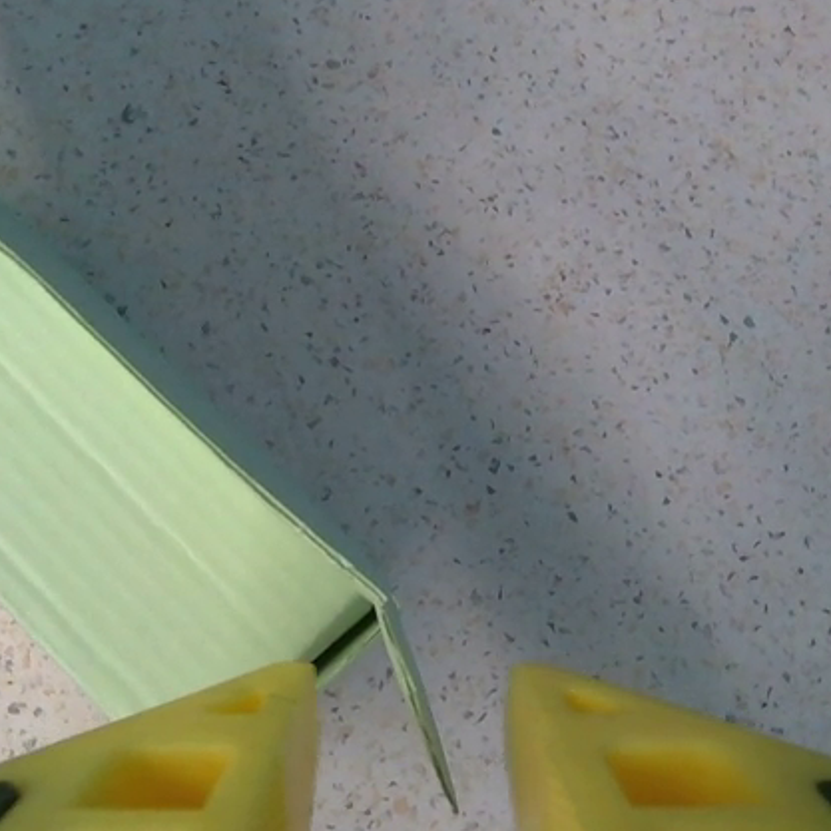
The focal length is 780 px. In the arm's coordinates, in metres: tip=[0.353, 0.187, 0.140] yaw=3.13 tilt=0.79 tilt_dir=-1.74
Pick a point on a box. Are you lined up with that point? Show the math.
Box: pixel (18, 405)
Going straight down, the gripper lands at: (335, 686)
Offset right in the picture ≈ -0.055 m
Offset up in the picture ≈ 0.041 m
Picture right, in the arm's axes = (cos(yaw), sin(yaw)) = (cos(3.13), sin(3.13)) = (-1.000, 0.012)
Picture up, in the arm's axes = (-sin(yaw), cos(yaw)) = (-0.012, -1.000)
Move = offset right × picture right + offset up × picture up = -0.055 × (-1.000, 0.012) + 0.041 × (-0.012, -1.000) = (0.055, -0.042) m
Goal = tip + move = (0.353, 0.187) + (0.055, -0.042) = (0.408, 0.145) m
Distance to move = √(0.055² + (-0.042)²) = 0.069 m
Lined up (within 0.02 m)? 0.069 ≥ 0.02, so no
